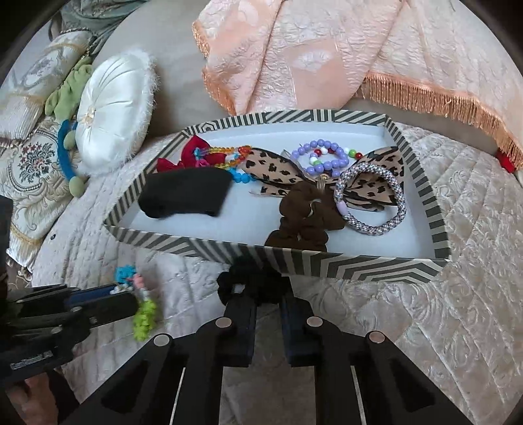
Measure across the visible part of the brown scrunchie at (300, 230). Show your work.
Real span: about 4.1 cm
Edges: (279, 210), (331, 230)
Apparent span = sqrt((331 - 279)^2 + (230 - 210)^2) = 56 px
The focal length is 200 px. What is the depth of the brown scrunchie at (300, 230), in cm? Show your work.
Depth = focal length * real span / apparent span = 200 * 4.1 / 56 = 14.6 cm
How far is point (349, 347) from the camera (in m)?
0.066
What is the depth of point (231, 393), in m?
0.097
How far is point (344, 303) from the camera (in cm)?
12.3
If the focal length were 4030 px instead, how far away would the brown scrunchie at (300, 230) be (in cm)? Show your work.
Depth = focal length * real span / apparent span = 4030 * 4.1 / 56 = 295.1 cm
